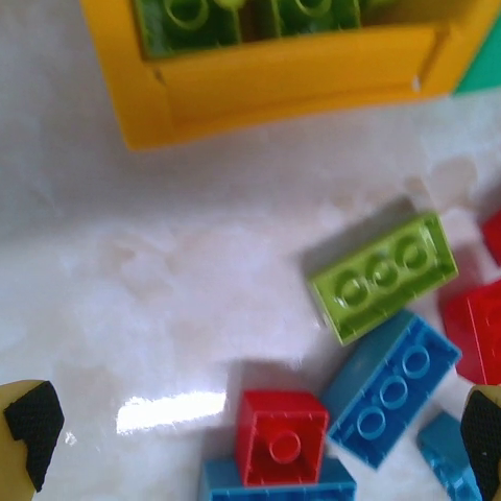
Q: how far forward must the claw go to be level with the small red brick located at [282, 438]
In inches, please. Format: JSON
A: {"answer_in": 1.9}
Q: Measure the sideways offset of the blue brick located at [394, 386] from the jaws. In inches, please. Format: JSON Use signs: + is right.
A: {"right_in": 2.3}
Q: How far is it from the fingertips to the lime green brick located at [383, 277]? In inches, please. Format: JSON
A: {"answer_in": 4.2}
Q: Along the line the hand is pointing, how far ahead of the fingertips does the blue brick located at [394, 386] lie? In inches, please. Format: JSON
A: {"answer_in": 2.6}
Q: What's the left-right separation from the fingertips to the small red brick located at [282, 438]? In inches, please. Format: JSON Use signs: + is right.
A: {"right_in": 0.4}
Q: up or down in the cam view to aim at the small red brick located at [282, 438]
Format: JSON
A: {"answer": "down"}
